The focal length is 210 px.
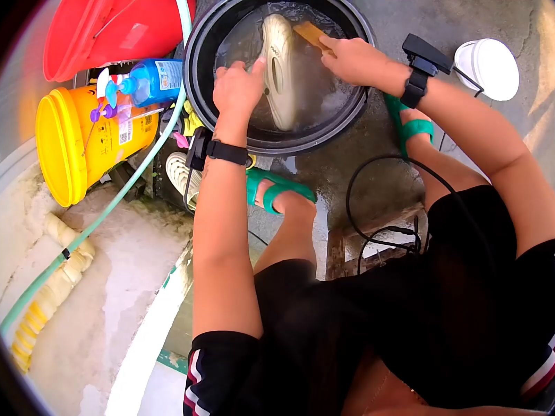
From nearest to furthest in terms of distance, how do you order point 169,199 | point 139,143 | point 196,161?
point 196,161, point 139,143, point 169,199

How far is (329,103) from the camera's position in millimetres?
407

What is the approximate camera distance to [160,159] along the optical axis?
0.712 meters

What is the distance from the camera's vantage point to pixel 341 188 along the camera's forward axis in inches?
25.59

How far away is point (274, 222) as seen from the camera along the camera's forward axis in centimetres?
77.2

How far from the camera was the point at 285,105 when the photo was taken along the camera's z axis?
40.7 centimetres

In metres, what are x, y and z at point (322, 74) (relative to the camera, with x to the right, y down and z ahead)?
(0.088, -0.283, 0.382)

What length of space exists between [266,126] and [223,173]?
9.90 inches

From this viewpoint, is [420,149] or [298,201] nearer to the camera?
[420,149]

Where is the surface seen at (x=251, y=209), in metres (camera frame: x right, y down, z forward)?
(-0.091, 0.005, 0.756)

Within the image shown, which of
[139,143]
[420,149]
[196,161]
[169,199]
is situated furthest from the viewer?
[169,199]

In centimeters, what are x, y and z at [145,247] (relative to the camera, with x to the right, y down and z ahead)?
(-42.7, 12.6, 58.1)

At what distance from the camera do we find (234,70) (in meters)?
0.293

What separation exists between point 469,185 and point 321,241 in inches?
24.43

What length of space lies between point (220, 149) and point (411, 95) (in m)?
0.263

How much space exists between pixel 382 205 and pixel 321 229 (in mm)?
239

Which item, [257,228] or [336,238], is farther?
[257,228]

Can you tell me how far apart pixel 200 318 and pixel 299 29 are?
0.546m

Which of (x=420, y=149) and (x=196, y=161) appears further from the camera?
(x=420, y=149)

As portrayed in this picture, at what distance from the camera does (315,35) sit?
0.310 m

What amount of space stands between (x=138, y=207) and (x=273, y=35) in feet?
2.462

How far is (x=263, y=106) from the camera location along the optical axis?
467 mm

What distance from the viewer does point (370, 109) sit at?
1.679 ft
